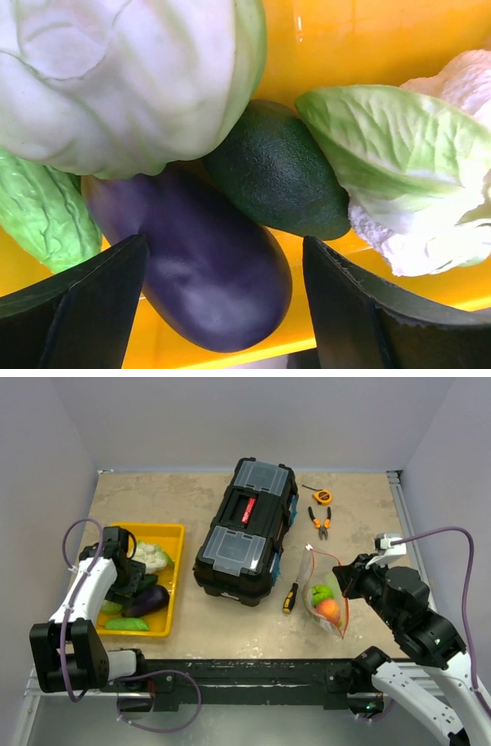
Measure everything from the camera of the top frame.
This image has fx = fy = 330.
Is the dark green pebbled toy avocado at (278, 178) less than 0.4 m away from where the picture was taken? Format: JSON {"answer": true}
What is the depth value of the smooth purple plastic toy eggplant at (217, 300)? [meters] Format: JSON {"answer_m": 0.145}
Give the depth of the long wrinkled light-green toy vegetable at (10, 184) relative to the camera. [meters] Format: JSON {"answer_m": 0.141}
How much further away from here is the spot at (334, 231) than the spot at (41, 349)? [meters] Format: JSON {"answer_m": 0.108}
Tell me how far it is between the pale green-white round toy cabbage at (102, 77) and the spot at (318, 98). [meters] Format: JSON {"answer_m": 0.093}
Please tell me the depth of the pale green-white round toy cabbage at (102, 77) as seen from the camera. [meters] Format: JSON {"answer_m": 0.085}
